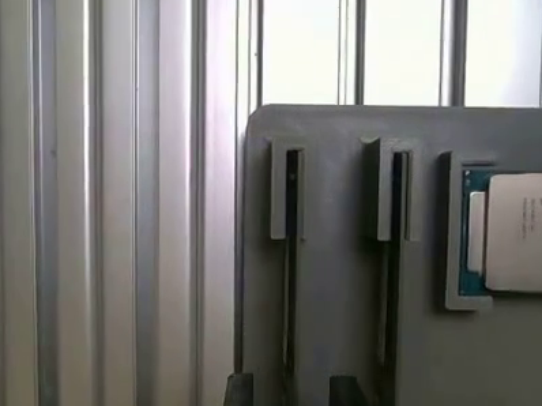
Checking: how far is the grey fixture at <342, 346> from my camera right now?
I'd say 20.4 cm.
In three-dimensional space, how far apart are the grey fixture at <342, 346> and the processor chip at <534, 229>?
My estimate is 8.1 cm.
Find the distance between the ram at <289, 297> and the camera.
I'd say 20.4 cm.
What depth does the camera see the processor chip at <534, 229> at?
Looks like 19.3 cm.
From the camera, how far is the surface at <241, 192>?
The depth is 21.3 cm.
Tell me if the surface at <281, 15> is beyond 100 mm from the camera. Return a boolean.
true
